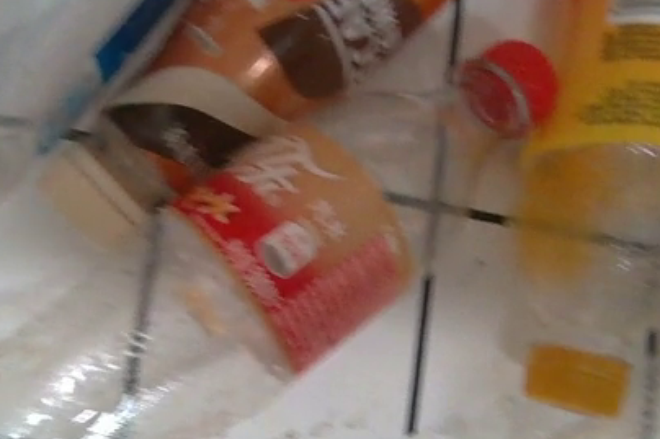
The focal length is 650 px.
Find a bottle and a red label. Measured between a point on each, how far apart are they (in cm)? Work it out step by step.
Bottle: pixel (25, 12), depth ≈ 17.2 cm
Red label: pixel (298, 219), depth ≈ 16.3 cm
Difference across the image ≈ 9.2 cm
Depth difference = 17.2 - 16.3 = 0.9 cm
Distance = √(difference across the image² + depth difference²) = √(9.2² + 0.9²) = 9.2 cm
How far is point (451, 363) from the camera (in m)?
0.235
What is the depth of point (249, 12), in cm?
17.8
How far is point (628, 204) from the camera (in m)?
0.200
